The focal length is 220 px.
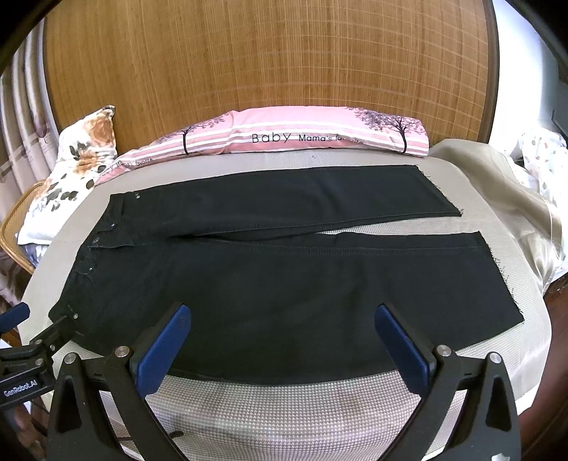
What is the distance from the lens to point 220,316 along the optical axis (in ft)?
0.77

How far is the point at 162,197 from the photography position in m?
0.41

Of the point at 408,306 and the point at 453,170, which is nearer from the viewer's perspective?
the point at 408,306

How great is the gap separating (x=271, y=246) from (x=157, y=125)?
0.69 metres

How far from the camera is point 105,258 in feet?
0.96

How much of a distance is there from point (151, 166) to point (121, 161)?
0.13 metres

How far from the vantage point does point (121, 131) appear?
0.61m

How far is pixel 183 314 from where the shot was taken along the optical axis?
9.9cm

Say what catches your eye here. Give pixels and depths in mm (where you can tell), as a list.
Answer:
- bed (284, 408): 160 mm
- beige blanket (504, 192)
- pink striped pillow (302, 137): 482 mm

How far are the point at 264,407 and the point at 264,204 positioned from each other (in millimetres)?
302

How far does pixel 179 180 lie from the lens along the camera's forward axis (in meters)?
0.46

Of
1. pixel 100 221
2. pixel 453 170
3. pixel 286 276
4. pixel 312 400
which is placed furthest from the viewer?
pixel 453 170

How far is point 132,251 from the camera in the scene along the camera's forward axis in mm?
301

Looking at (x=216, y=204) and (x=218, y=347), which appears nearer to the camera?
(x=218, y=347)

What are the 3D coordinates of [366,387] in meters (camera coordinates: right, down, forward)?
(0.079, 0.139, 0.164)

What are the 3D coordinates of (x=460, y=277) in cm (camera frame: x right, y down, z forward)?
(24.9, 5.2, 23.1)

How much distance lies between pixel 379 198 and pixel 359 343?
0.27 meters

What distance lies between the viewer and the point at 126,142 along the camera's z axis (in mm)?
651
